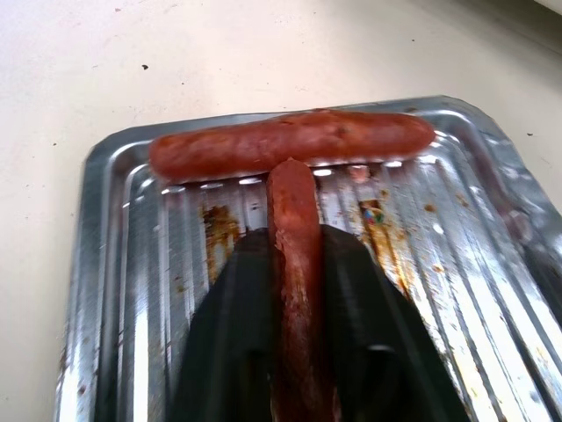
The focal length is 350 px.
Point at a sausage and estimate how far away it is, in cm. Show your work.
Pixel: (319, 136)
Endpoints: (149, 157), (431, 127)
Apparent size = √((431 − 149)² + (157 − 127)²) = 284 px
Real size ≈ 10.1 cm
Distance = focal length × real size / apparent size = 350 × 10.1 / 284 = 12.4 cm
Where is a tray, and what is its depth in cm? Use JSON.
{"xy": [465, 229], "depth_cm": 12.1}
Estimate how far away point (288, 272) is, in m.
0.082
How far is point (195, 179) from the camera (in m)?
0.117
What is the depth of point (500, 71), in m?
0.167
